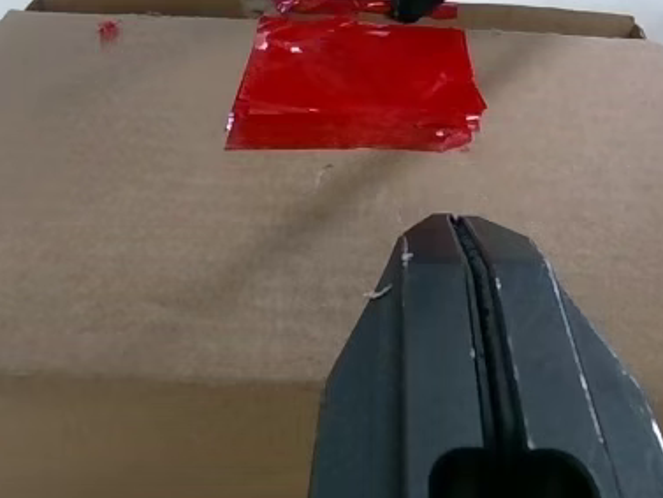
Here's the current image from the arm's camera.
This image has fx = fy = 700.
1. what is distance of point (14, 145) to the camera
125 millimeters.
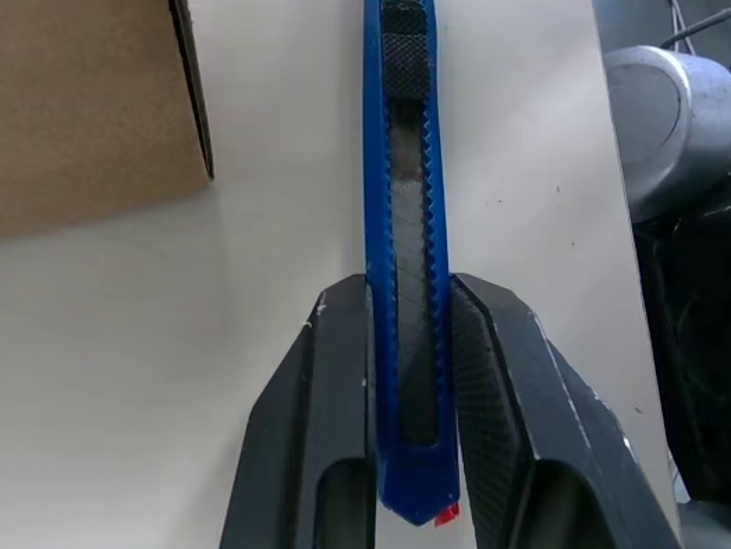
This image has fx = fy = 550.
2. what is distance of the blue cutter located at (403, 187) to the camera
102 millimeters.
